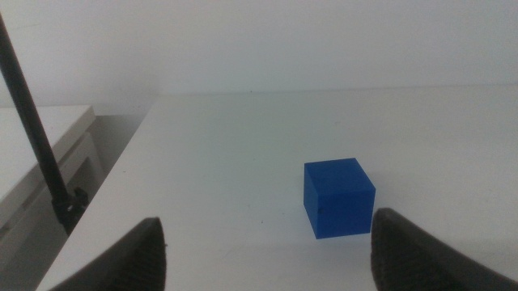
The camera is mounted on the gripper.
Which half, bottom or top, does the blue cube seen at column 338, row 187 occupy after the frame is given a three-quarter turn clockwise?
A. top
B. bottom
A
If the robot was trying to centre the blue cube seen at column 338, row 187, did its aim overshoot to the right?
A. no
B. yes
A
